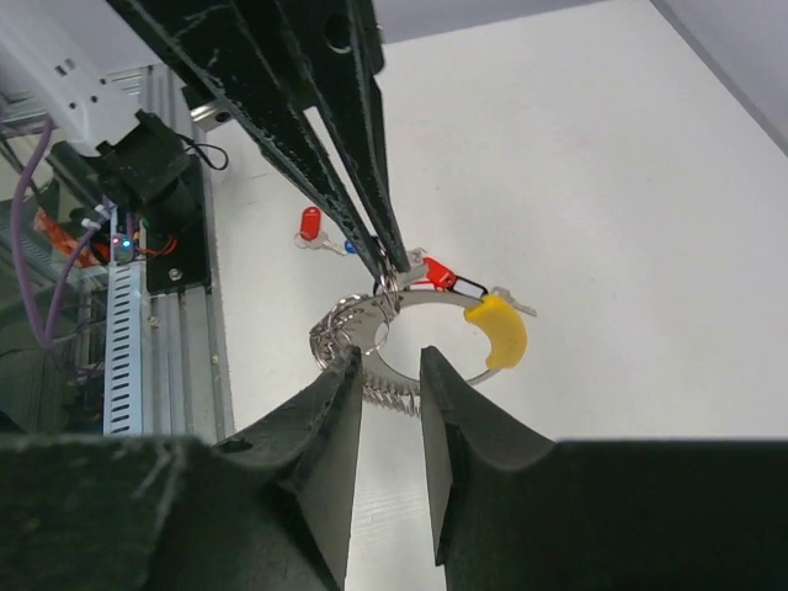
**If both were identical tools, which would look smaller to this wrist camera, the yellow tag at 494,314 or the red tag at 310,218?**
the red tag

**Flicking between left and right images of a stereo camera here, which would appear to jump more: the yellow tag at 494,314 or the red tag at 310,218?**
the yellow tag

**Suppose the red tag at 310,218 slid a tiny bit left within the picture. Would its on-screen distance from the yellow tag at 494,314 grow?**
yes

**In OpenGL-style texture coordinates with v = 0 at the bottom of the image, which has the greater v, the yellow tag at 494,314 or the red tag at 310,218?**
the red tag

